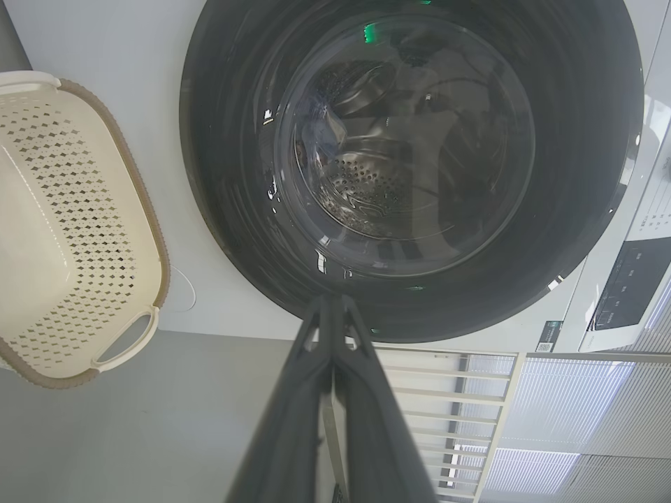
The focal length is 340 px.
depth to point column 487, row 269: 40 centimetres.
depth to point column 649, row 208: 35 centimetres.
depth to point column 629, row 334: 45 centimetres.
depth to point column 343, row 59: 34 centimetres.
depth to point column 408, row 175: 40 centimetres.
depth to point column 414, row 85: 36 centimetres.
